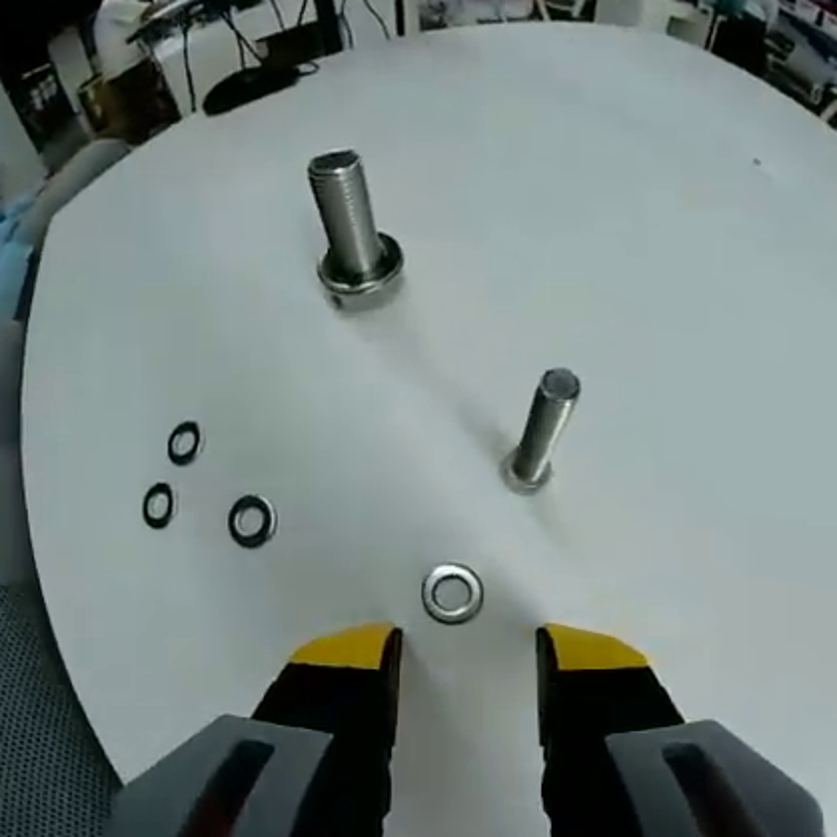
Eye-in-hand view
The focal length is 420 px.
If the gripper were lined up over the thick bolt at <352, 224> but meant to reach the slim stud, which way should it shift in the image, left or right? Answer: Right.
Which side of the slim stud, left or right in the camera view, faces away from the thick bolt at <352, 224>? Answer: Right.
Cropping in from just one edge, from which edge, top or bottom, would the slim stud survive longer than the thick bolt at <352, 224>? Answer: Top.
